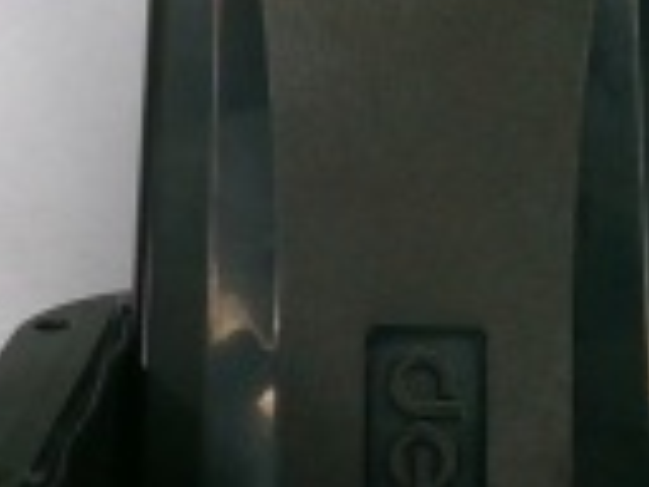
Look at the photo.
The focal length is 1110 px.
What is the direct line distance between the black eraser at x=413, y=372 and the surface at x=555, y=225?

15 mm

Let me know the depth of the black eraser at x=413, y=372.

80 mm

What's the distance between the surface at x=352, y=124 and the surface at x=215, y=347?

20 mm

